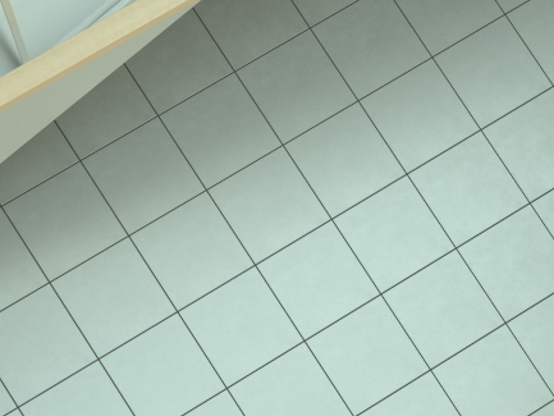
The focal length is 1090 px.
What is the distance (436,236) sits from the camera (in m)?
4.04

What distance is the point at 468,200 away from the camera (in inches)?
162

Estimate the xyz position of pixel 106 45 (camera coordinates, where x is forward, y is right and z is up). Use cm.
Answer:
(330, -47, 42)

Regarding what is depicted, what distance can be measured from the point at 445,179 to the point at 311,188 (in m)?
0.49

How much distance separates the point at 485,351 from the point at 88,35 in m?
1.67

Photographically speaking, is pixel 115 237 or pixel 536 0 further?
pixel 536 0

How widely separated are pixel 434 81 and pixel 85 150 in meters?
1.29

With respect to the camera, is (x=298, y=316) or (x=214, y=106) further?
(x=214, y=106)

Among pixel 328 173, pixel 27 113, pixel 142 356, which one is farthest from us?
pixel 328 173

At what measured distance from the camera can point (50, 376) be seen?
3786 mm

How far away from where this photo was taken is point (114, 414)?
374cm

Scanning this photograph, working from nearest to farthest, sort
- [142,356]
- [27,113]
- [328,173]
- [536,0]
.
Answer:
[27,113]
[142,356]
[328,173]
[536,0]

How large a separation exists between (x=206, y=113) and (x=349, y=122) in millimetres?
515

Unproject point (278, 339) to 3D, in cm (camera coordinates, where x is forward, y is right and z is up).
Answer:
(387, 0, -45)

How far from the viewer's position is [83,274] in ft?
12.9

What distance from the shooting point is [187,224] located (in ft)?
13.2

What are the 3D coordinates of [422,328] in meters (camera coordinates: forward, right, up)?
(3.91, 0.52, -0.41)

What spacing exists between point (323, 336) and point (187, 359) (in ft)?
1.59

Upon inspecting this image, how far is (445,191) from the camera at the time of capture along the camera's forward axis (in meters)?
4.11

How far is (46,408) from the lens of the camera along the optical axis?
147 inches

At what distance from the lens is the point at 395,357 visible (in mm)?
3860

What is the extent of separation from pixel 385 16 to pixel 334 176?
0.64 m

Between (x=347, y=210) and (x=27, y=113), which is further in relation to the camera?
(x=347, y=210)
